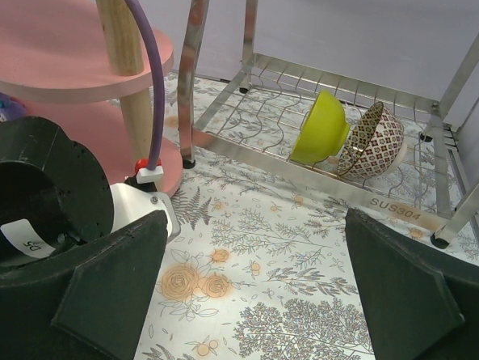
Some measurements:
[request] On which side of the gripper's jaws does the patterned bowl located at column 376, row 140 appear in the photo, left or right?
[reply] right
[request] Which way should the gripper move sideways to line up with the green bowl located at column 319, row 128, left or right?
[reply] right
